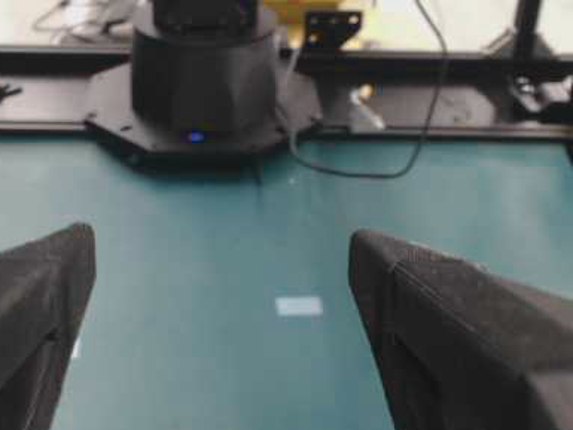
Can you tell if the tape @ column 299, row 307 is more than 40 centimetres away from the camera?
yes
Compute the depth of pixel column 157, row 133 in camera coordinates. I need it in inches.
Somewhere near 31.4 inches.
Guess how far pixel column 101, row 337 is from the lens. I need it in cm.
Roughly 59.1 centimetres.
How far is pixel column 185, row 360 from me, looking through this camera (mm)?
Roughly 578 millimetres.
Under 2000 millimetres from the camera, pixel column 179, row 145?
yes
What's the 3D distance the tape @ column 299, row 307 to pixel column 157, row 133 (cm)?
roughly 24.1 centimetres
